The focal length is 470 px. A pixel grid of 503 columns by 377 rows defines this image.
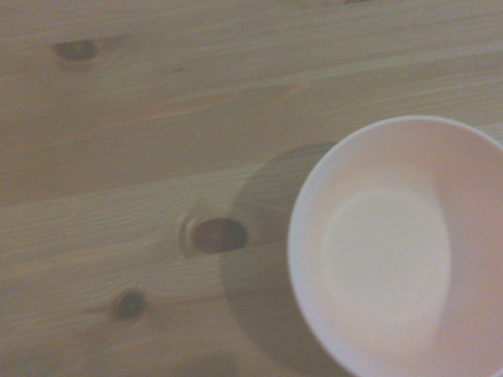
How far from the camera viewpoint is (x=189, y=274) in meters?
0.263

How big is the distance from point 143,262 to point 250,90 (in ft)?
0.393

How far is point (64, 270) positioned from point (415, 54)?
0.244m

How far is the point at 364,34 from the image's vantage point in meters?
0.300

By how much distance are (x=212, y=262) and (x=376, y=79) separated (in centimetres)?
15.0

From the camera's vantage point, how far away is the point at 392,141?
25.0 centimetres

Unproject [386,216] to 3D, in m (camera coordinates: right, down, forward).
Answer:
(0.078, 0.013, 0.270)

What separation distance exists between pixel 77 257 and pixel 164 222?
0.165ft

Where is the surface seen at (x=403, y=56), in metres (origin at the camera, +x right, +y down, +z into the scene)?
(0.095, -0.085, 0.298)

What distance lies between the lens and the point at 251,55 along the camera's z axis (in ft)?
0.963

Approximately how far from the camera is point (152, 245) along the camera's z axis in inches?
10.43

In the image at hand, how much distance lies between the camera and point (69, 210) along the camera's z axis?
267 mm

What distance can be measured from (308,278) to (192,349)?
0.239 ft

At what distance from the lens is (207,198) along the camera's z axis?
272mm

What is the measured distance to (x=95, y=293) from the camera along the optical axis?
10.18 inches

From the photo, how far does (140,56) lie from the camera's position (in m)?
0.290

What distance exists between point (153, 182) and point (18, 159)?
0.077 meters

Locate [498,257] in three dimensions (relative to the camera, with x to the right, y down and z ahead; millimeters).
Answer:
(130, 33, 249)
